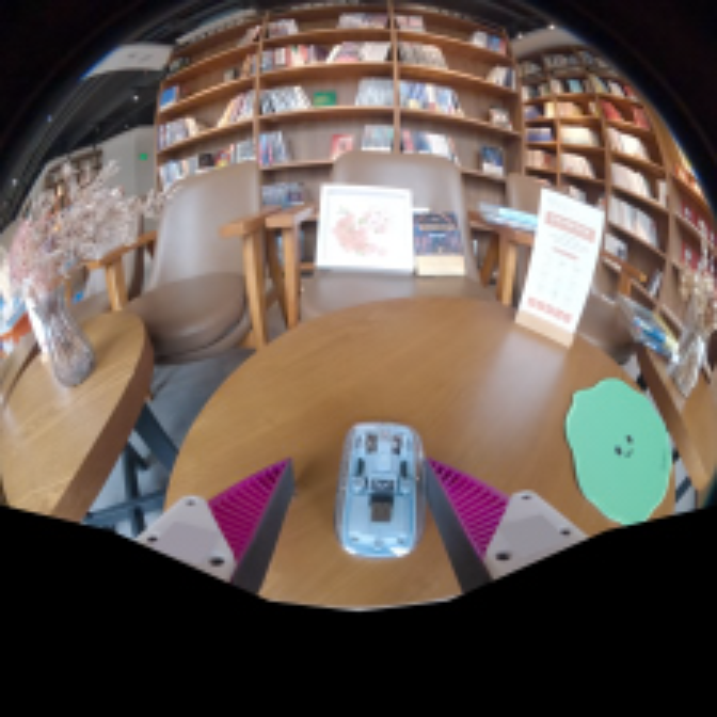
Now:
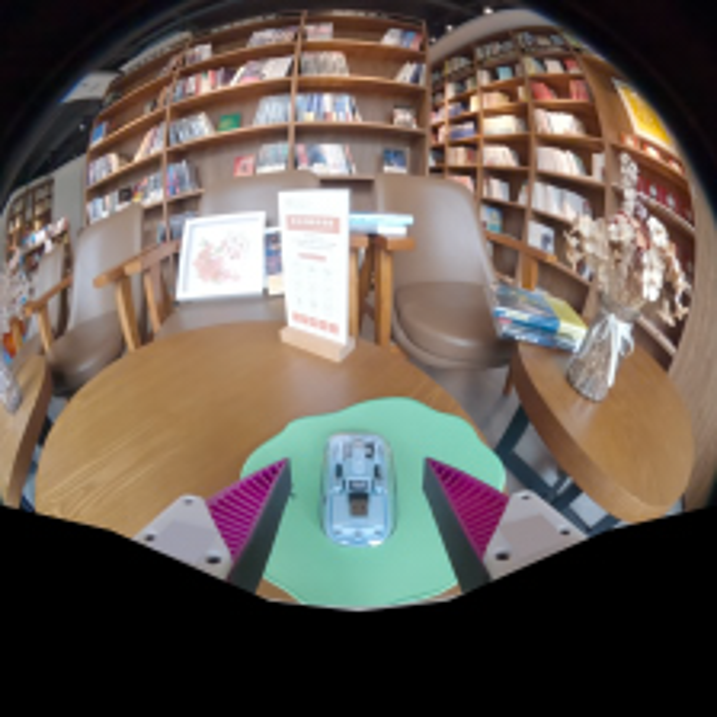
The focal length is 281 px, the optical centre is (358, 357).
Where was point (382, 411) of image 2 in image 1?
[611, 388]
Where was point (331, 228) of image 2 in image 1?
[586, 236]
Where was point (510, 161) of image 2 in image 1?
[587, 172]
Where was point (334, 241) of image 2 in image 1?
[587, 247]
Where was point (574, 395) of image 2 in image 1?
[676, 392]
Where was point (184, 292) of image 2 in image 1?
[323, 260]
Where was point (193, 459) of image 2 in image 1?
[518, 431]
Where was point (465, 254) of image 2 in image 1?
hidden
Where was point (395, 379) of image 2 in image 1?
[605, 365]
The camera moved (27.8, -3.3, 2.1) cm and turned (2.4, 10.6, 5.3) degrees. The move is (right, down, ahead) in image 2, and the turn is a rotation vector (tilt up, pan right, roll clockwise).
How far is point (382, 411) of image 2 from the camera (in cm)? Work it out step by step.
Match in image 1: (611, 388)
Lens distortion: too large to triangulate
Depth: about 30.3 cm
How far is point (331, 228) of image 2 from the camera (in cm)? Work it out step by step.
Match in image 1: (586, 236)
Lens distortion: too large to triangulate
Depth: about 29.5 cm
